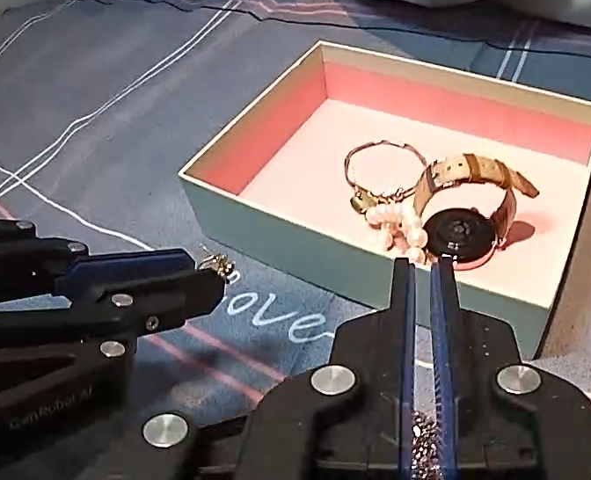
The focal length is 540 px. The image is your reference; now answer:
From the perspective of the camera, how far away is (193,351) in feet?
0.888

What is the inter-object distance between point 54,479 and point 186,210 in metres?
0.185

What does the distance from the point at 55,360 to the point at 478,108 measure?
0.287m

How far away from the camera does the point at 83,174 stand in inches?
15.34

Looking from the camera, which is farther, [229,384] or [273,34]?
[273,34]

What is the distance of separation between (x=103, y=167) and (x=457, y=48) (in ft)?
0.983

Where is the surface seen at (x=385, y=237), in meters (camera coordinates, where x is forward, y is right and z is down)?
(0.294, 0.049, -0.001)

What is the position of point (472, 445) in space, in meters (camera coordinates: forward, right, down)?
(0.072, 0.024, 0.031)

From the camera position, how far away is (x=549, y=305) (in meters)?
0.201

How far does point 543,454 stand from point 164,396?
0.719 feet

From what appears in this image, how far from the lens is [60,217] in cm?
36.0

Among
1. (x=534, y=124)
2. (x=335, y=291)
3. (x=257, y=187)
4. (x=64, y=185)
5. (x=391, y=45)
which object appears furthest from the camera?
(x=391, y=45)

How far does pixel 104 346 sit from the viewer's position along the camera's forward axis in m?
0.142

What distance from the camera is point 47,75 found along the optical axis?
1.722 ft

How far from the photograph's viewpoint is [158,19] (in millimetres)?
563

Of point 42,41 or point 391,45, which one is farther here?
point 42,41

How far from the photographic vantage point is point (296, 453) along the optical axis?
2.76 inches

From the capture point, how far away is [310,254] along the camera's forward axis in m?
0.267

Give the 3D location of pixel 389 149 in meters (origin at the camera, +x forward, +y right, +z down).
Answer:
(0.349, 0.062, -0.060)

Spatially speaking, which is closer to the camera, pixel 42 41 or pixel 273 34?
pixel 273 34

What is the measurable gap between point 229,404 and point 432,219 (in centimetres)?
14.6

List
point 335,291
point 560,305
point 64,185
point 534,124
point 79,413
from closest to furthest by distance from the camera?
point 79,413 → point 560,305 → point 335,291 → point 534,124 → point 64,185
